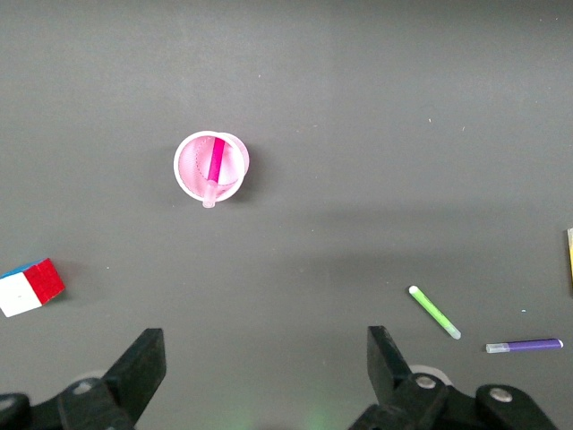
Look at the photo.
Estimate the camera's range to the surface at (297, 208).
~55.6 cm
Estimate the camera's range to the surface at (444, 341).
~62.2 cm
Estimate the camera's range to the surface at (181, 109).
~51.5 cm
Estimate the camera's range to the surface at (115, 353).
~62.3 cm
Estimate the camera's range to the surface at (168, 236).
~56.6 cm
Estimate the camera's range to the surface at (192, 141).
~44.3 cm
